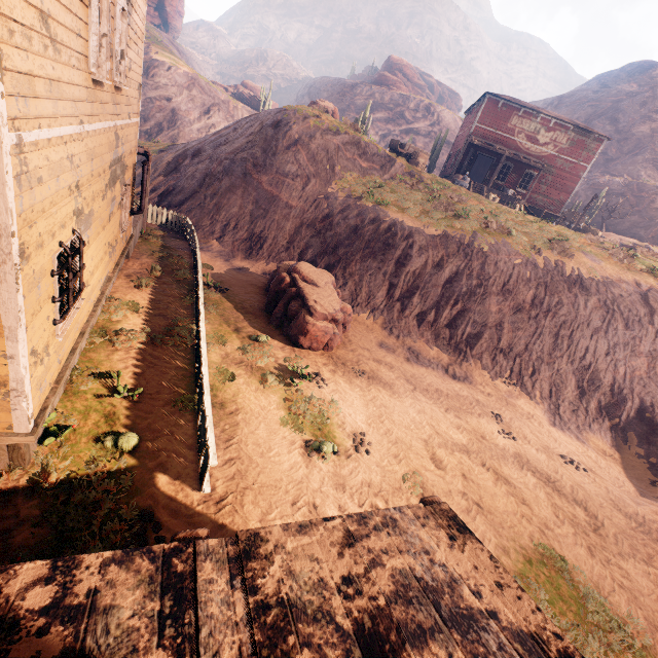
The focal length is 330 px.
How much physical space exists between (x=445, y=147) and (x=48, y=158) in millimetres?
60159

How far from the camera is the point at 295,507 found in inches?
250

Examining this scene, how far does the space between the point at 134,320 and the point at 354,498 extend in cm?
795

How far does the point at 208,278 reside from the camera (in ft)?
43.9

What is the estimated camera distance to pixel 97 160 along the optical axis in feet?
22.2

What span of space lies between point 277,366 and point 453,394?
6781 mm

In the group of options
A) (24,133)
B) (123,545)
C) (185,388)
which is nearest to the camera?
(24,133)

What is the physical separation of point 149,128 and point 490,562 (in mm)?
46623

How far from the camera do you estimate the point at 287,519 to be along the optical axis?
19.9 feet

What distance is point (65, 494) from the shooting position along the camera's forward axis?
5184mm

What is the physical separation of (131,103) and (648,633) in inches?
690

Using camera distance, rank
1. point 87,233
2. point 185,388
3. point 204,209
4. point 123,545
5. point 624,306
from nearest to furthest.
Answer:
point 123,545, point 87,233, point 185,388, point 624,306, point 204,209

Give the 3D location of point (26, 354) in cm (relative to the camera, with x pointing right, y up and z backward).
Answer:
(-407, -34, -442)

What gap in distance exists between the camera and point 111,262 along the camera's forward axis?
966cm

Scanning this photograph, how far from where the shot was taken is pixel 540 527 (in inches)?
311

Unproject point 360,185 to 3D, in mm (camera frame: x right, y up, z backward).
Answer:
(1865, 8528, -19562)

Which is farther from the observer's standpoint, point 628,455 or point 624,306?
point 624,306

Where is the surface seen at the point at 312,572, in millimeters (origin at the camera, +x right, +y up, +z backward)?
(-99, -1417, -1917)

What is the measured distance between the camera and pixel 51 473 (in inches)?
208

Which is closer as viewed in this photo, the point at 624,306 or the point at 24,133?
the point at 24,133

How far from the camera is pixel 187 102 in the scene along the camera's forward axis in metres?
39.2

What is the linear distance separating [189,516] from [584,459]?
12.6m

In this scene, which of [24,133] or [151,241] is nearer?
[24,133]
